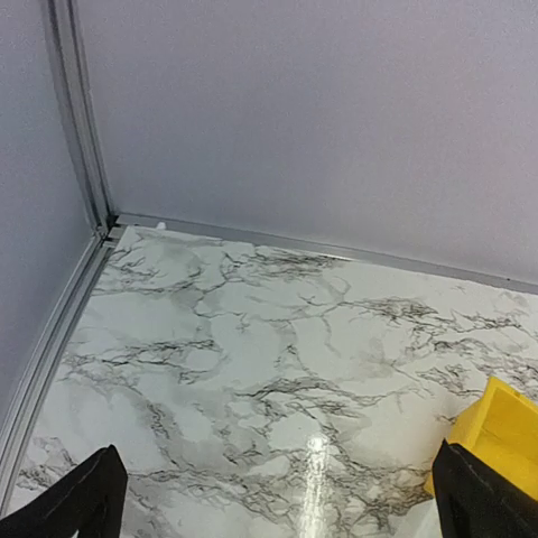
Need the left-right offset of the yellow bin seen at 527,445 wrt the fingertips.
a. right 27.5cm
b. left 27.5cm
a
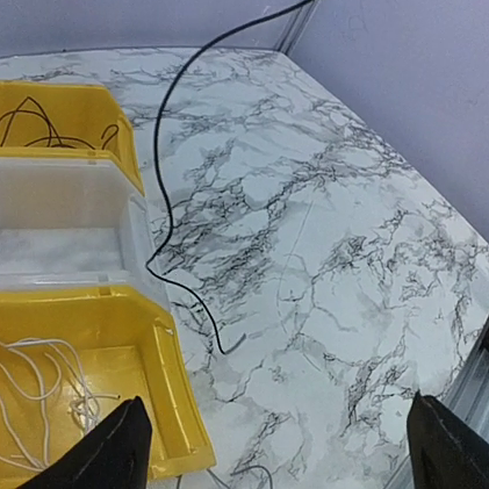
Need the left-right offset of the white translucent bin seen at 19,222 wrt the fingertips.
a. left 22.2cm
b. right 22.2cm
a
